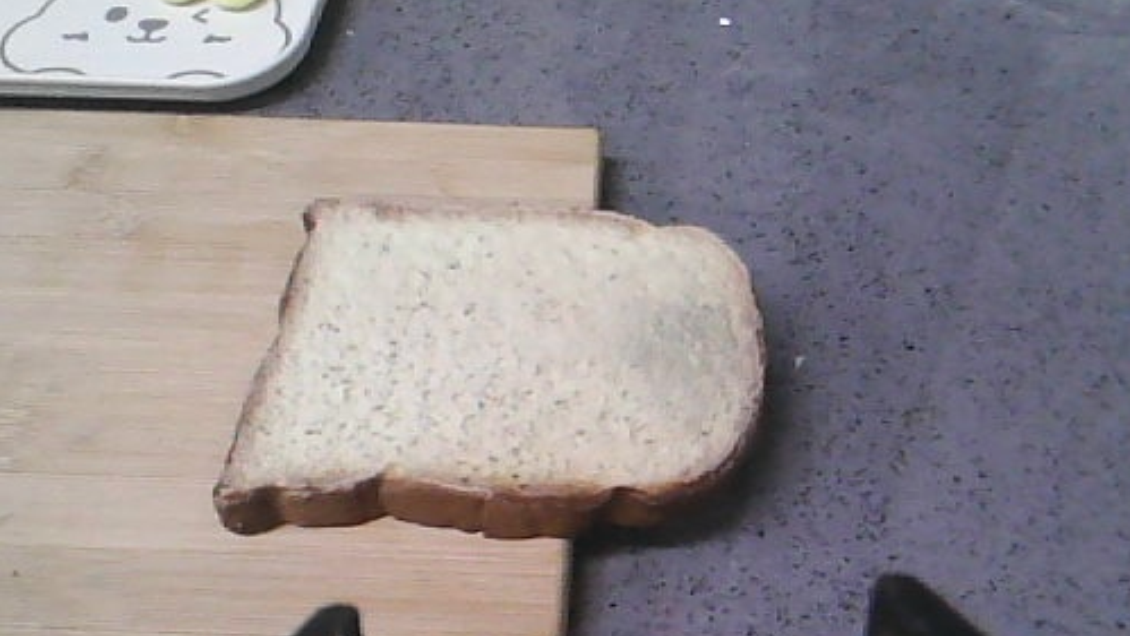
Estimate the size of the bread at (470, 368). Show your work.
Actual size: about 13.6 cm
Endpoints: (261, 365), (761, 374)
Size in the image = sqrt((761 - 261)^2 + (374 - 365)^2) = 500 px
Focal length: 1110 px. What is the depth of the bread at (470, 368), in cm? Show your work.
Distance = focal length * actual size / size in the image = 1110 * 13.6 / 500 = 30.2 cm
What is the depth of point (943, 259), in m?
0.374
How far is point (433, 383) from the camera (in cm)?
30.0
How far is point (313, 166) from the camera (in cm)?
38.0
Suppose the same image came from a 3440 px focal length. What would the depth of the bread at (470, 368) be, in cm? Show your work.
Distance = focal length * actual size / size in the image = 3440 * 13.6 / 500 = 93.6 cm
